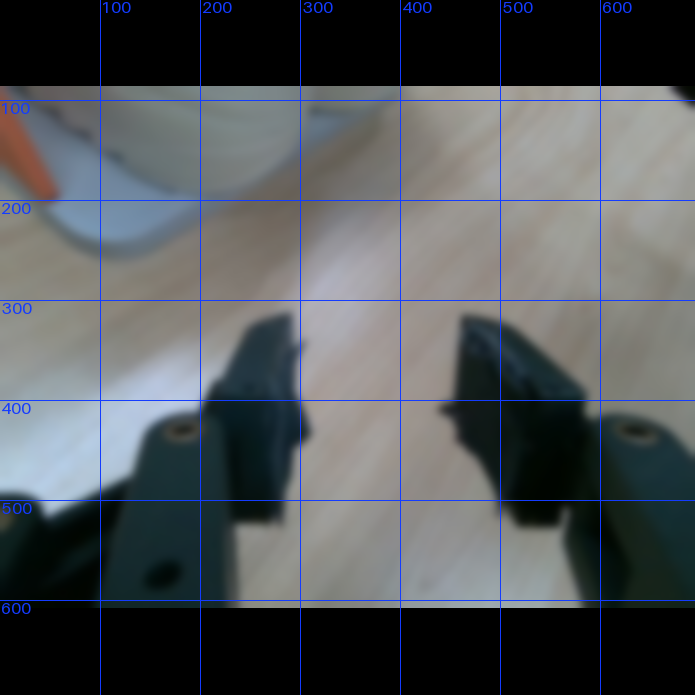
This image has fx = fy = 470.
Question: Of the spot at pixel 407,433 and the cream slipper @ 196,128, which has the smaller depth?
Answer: cream slipper @ 196,128

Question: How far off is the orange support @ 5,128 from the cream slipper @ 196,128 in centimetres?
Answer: 6.2

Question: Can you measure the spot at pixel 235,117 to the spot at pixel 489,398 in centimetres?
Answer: 13.9

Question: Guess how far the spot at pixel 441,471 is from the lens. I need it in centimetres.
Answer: 19.7

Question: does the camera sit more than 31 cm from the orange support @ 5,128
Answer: no

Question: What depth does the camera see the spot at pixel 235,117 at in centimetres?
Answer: 16.9

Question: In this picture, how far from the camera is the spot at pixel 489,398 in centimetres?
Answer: 9.2

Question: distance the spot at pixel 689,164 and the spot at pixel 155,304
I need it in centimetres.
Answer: 46.6

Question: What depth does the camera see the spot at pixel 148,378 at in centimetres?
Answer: 16.9

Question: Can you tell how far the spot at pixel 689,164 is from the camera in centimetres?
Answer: 42.1

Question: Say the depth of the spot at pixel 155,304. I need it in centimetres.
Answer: 18.2

